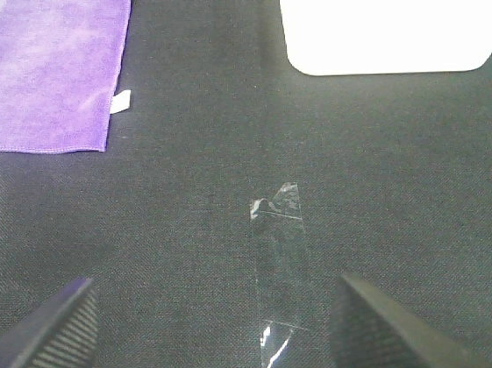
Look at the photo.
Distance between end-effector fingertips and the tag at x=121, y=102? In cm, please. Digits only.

36.1

